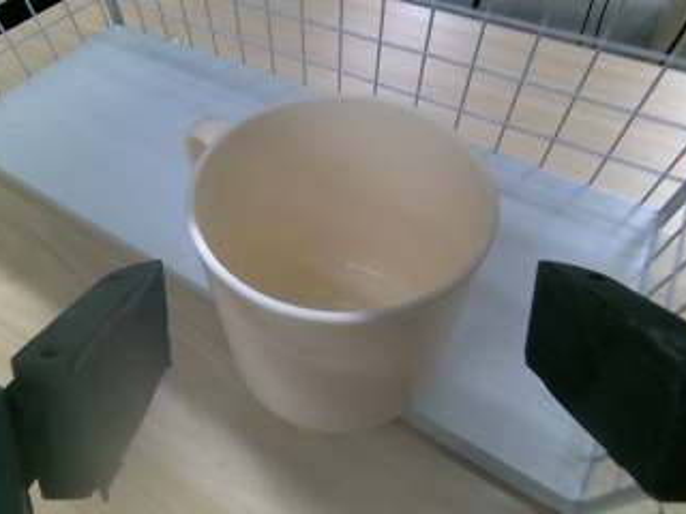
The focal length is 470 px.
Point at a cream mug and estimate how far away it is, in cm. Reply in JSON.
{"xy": [341, 193], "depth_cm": 17.6}
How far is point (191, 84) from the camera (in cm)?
31.1
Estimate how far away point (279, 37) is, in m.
0.358
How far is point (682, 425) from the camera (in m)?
0.066
